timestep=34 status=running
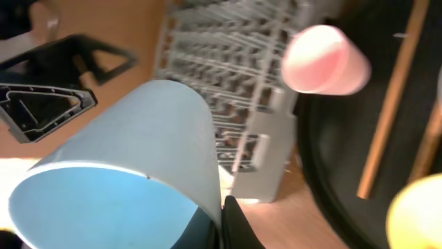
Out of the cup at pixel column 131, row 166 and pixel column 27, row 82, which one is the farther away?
pixel column 27, row 82

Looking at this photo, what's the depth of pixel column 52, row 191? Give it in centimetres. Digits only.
9.4

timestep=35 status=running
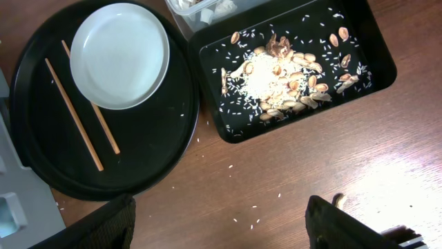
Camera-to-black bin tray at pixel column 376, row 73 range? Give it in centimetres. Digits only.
34.6

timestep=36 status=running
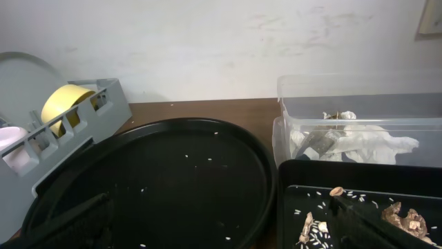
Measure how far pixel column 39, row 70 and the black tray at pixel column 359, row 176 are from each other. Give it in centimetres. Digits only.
68.7

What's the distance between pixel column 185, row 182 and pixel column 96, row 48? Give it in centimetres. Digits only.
49.6

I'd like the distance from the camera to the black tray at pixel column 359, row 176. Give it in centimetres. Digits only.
29.6

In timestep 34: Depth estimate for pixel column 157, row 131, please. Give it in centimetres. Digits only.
8.5

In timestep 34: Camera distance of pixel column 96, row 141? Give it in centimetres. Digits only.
7.5

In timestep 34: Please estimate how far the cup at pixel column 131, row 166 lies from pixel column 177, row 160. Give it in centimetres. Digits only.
1.6

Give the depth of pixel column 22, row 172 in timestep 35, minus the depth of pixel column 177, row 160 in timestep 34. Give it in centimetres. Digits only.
31.3

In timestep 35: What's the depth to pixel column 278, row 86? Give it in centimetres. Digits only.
36.8

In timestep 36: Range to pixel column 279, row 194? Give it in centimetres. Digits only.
28.1

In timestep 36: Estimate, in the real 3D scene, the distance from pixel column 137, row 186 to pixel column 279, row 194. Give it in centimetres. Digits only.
22.3

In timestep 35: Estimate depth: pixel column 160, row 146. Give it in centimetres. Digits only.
39.3

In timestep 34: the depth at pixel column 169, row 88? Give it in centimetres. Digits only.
12.1

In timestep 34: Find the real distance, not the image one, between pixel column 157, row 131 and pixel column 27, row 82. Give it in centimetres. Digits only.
17.5

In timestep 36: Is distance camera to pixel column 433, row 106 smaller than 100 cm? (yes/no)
yes

